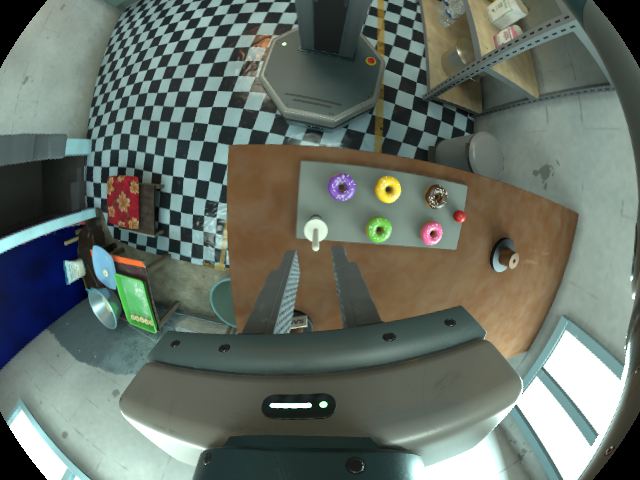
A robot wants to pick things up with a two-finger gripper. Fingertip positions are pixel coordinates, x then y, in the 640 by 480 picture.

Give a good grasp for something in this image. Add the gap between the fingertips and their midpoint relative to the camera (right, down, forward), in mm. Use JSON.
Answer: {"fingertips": [[326, 165], [356, 207]], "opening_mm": 89, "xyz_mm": [37, -92, 366]}

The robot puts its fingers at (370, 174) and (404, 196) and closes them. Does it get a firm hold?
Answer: Yes

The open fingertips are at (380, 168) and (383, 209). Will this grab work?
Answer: Yes

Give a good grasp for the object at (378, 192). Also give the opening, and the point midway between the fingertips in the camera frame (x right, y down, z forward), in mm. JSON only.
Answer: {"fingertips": [[382, 207], [388, 170]], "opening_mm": 66, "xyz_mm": [116, -90, 368]}

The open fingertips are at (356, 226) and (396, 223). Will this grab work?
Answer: Yes

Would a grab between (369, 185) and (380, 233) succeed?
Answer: No

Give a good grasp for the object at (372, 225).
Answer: [[365, 241], [389, 213]]

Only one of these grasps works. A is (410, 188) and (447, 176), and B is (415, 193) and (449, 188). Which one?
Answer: B

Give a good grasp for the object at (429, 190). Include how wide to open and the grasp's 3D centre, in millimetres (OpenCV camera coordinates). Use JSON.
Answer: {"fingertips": [[430, 213], [435, 178]], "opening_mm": 67, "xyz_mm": [215, -83, 371]}

